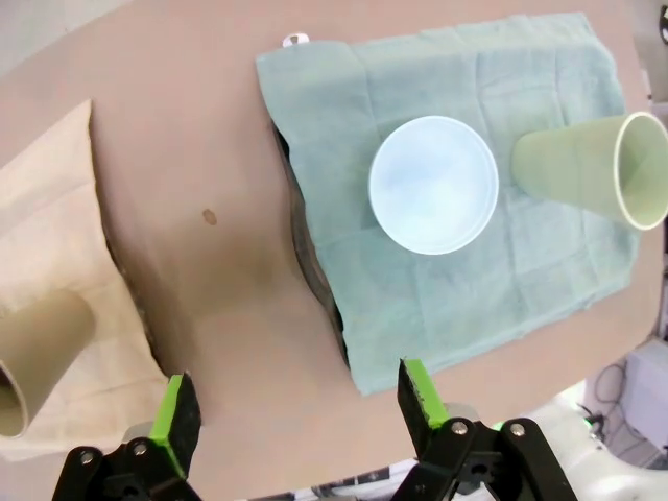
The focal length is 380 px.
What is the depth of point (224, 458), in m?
0.405
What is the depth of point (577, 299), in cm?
37.6
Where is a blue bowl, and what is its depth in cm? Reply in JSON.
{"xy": [435, 185], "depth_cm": 29.9}
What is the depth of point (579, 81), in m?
0.329
